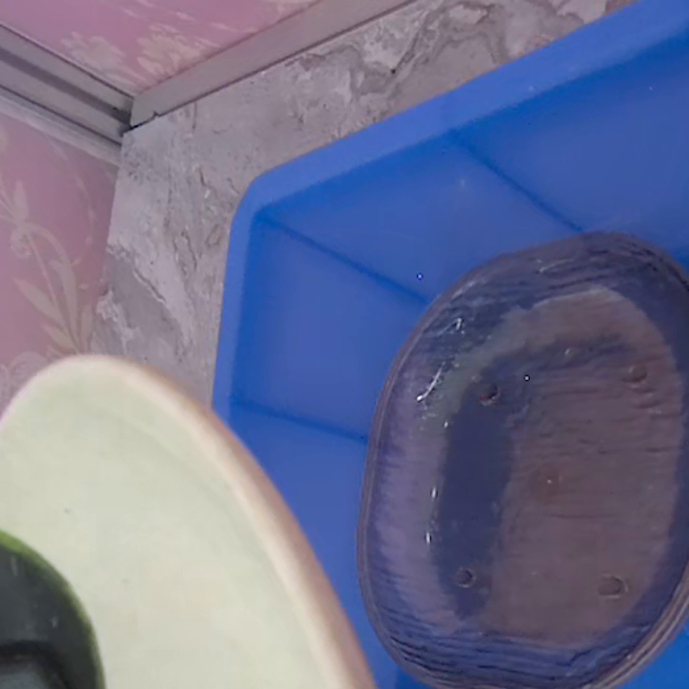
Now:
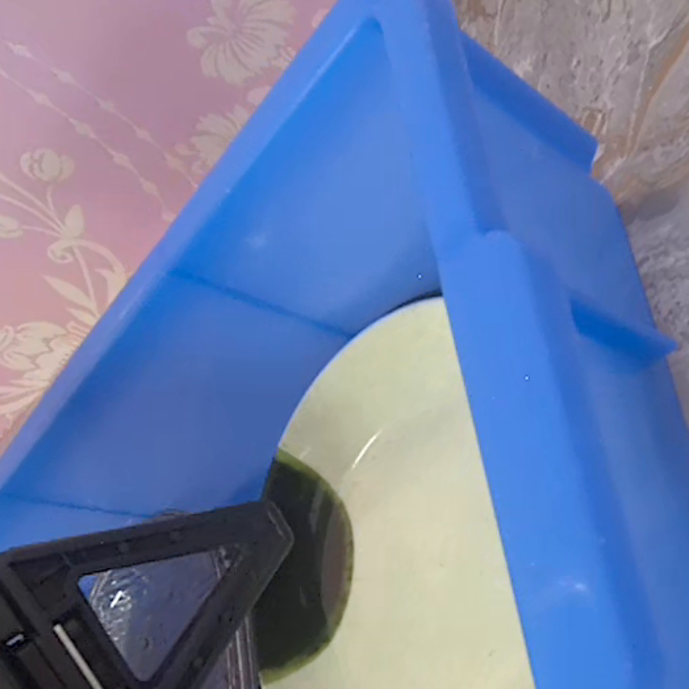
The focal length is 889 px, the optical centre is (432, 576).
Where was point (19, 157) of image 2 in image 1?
out of view
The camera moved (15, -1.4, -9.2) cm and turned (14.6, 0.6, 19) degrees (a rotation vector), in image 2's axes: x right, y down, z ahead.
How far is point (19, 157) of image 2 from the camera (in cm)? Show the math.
In image 1: out of view, so can't triangulate
Depth ~ 42.6 cm
